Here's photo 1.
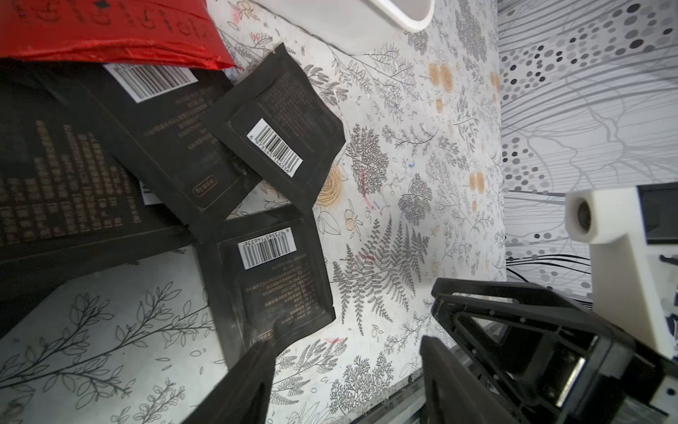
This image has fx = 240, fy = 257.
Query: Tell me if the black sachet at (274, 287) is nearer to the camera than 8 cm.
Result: Nope
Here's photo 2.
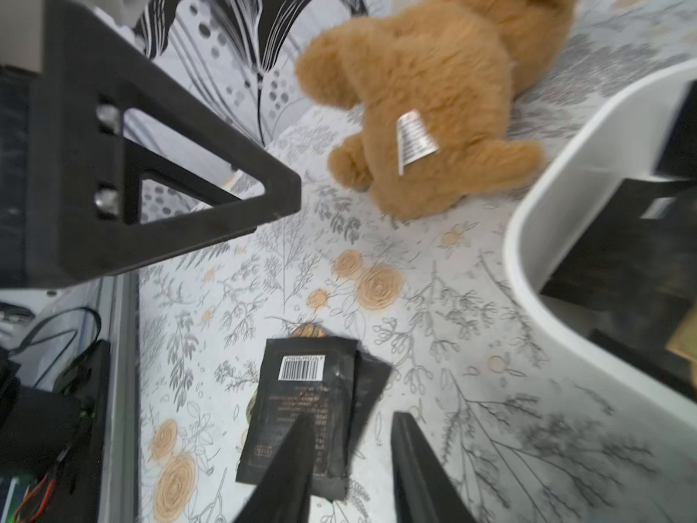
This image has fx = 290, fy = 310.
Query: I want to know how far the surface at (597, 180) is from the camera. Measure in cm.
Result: 16.7 cm
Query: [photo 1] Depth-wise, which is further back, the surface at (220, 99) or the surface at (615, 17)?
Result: The surface at (615, 17)
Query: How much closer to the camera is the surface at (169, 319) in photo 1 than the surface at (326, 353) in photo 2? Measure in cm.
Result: 8.3 cm
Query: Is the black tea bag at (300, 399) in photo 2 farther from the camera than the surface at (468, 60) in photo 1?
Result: Nope
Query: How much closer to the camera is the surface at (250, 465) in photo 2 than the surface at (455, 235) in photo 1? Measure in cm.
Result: 16.4 cm
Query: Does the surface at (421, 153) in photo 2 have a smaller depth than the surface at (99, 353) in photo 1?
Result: Nope
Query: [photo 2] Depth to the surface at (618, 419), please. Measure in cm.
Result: 13.2 cm
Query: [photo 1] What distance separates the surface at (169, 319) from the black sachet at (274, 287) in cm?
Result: 5.6 cm
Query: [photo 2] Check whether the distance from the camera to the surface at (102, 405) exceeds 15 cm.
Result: Yep
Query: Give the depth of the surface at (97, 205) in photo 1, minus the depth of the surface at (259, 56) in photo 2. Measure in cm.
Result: -38.5 cm
